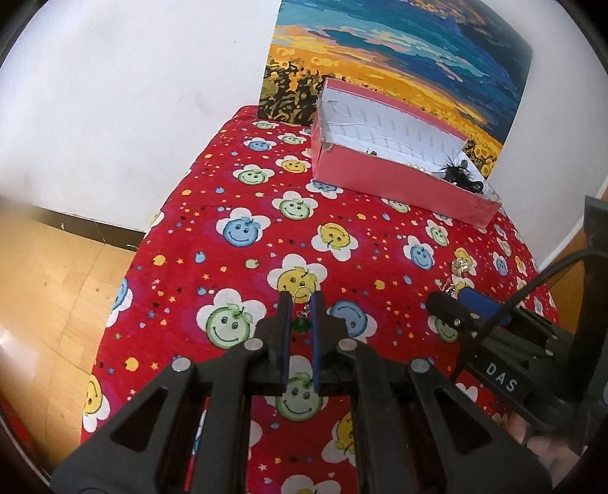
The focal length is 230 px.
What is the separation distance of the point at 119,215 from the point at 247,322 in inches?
28.93

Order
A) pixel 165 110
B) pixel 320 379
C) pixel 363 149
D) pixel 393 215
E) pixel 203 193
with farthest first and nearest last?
pixel 165 110 → pixel 363 149 → pixel 393 215 → pixel 203 193 → pixel 320 379

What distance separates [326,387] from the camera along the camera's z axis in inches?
2.48

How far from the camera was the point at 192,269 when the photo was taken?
0.14 metres

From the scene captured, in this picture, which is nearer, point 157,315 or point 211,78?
point 157,315

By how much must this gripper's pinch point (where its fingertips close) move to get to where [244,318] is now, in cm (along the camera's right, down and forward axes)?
(-3.3, 1.1, 0.2)

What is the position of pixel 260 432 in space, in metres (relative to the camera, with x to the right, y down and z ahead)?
(-0.021, 0.099, 0.091)

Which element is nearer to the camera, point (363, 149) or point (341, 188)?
point (341, 188)

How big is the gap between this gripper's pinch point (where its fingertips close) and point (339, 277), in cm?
4.7

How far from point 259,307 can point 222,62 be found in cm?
41.8

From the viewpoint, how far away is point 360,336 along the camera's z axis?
13.9 centimetres

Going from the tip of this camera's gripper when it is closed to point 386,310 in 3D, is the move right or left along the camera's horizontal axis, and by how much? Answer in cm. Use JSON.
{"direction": "right", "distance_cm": 6.2}

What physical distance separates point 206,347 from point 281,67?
371 millimetres

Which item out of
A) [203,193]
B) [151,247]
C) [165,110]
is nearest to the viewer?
[151,247]

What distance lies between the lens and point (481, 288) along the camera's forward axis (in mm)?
190

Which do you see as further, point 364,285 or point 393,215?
point 393,215

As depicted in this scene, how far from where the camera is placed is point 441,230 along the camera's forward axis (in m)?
0.24

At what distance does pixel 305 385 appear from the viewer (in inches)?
4.45

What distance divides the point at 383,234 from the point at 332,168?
8.3 centimetres

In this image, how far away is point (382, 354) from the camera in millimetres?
132

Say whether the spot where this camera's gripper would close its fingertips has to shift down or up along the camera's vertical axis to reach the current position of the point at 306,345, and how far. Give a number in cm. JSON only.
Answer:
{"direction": "down", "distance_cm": 2.7}

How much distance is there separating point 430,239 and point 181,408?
0.817 feet

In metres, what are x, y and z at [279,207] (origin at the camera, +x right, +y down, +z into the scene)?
(-0.018, -0.030, 0.199)

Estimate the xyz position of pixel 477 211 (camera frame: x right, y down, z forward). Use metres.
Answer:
(0.240, -0.042, 0.247)

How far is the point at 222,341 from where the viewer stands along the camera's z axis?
0.12 meters

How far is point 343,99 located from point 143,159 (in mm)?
473

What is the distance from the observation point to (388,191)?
0.24 m
